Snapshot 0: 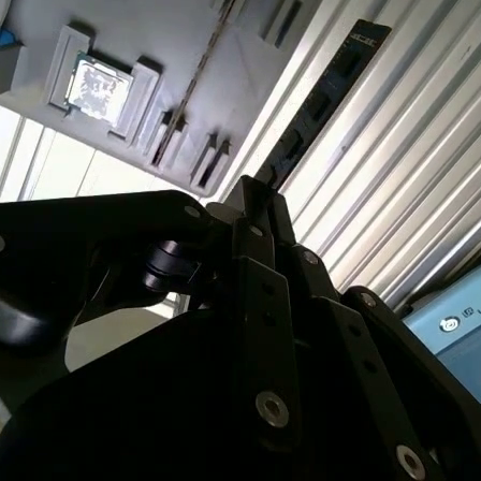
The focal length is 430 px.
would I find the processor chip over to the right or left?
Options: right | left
left
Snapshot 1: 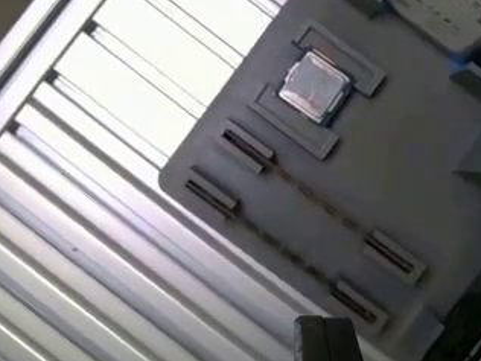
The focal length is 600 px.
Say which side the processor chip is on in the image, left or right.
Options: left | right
right
